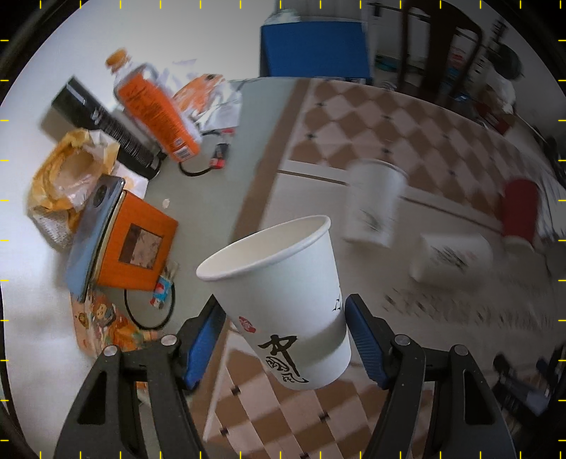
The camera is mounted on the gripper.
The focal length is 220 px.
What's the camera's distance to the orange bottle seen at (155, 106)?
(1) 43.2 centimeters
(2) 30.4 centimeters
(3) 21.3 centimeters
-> 3
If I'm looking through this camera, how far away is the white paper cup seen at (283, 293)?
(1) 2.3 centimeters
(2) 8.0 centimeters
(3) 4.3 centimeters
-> 2
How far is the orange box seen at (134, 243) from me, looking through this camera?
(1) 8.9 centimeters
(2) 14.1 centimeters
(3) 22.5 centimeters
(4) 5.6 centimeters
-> 3
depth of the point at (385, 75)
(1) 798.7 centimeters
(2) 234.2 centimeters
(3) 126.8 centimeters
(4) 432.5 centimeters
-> 3
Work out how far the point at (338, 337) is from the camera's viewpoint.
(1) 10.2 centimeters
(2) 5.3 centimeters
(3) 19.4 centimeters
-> 1
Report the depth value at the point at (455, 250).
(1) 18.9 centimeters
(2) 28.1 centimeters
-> 1
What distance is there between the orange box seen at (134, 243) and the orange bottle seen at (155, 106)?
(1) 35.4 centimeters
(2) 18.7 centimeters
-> 2
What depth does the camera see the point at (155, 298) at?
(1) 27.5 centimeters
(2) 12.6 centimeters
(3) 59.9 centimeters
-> 1
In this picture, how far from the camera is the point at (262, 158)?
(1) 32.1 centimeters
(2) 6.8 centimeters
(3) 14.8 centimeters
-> 1
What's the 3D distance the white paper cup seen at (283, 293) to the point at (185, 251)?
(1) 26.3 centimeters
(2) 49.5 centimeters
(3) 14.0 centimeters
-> 1
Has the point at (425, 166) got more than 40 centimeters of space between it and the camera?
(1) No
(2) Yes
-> 1
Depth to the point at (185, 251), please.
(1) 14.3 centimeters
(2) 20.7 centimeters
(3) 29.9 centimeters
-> 3
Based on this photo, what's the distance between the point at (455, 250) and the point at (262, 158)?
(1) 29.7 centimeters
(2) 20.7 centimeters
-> 1
